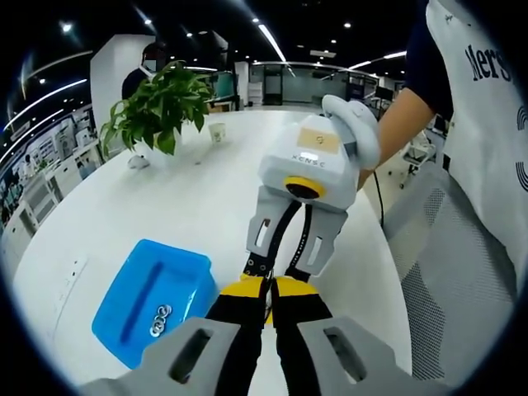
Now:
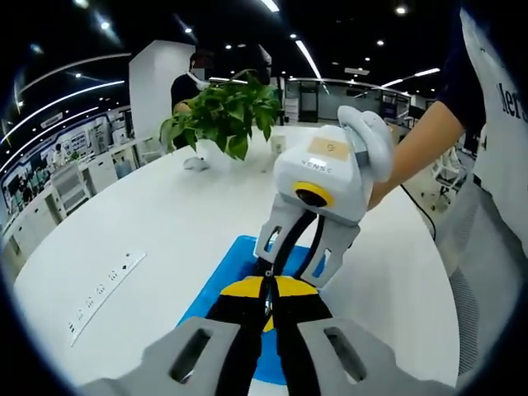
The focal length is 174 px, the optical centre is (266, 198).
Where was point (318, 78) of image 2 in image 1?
[282, 62]
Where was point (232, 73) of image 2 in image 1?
[194, 60]
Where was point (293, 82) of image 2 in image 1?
[257, 66]
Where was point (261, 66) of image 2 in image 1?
[216, 52]
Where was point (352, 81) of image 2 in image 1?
[318, 63]
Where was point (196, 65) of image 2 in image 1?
[149, 58]
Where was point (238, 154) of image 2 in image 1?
[167, 150]
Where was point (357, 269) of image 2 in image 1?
hidden
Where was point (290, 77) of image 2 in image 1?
[255, 62]
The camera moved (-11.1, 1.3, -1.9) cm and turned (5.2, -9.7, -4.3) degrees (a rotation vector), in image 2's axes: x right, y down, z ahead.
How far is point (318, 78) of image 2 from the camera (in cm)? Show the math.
Match in image 1: (282, 62)
Lens distortion: too large to triangulate
Depth by eye ≈ 485.2 cm
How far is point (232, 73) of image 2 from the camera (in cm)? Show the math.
Match in image 1: (194, 60)
Lens distortion: too large to triangulate
Depth by eye ≈ 423.7 cm
